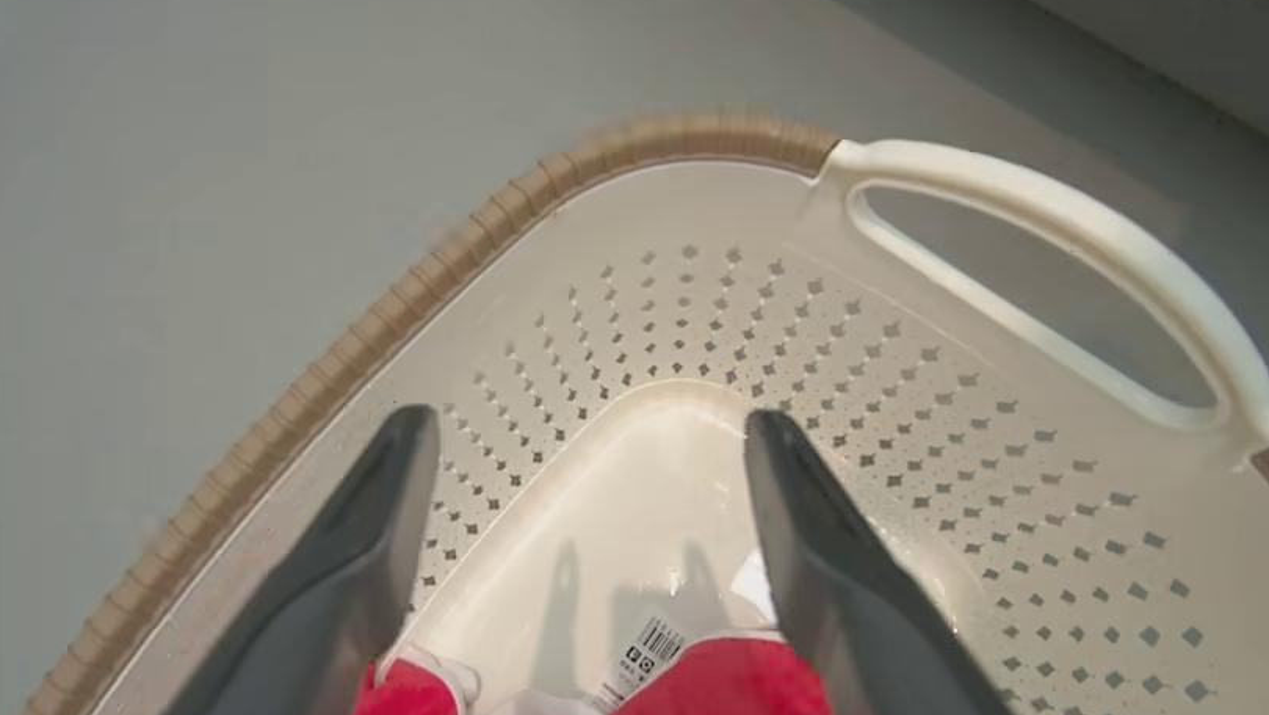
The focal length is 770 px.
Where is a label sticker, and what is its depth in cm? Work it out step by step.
Location: (641, 653)
Endpoints: (600, 711), (672, 624)
Size in the image = √((672 − 600)² + (711 − 624)²) = 113 px
Physical size ≈ 4.2 cm
Depth = focal length × physical size ÷ size in the image = 770 × 4.2 ÷ 113 = 28.6 cm
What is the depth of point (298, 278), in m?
0.353
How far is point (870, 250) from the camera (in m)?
0.204
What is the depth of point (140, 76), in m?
0.390
